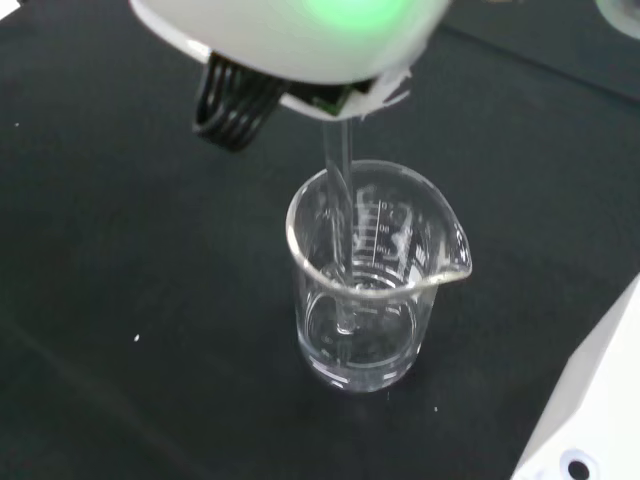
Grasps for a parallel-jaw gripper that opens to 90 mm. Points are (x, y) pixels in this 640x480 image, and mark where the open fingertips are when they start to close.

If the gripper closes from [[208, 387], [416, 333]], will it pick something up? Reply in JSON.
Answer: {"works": false, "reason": "finger_hits_object"}

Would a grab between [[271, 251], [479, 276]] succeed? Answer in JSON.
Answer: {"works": true}

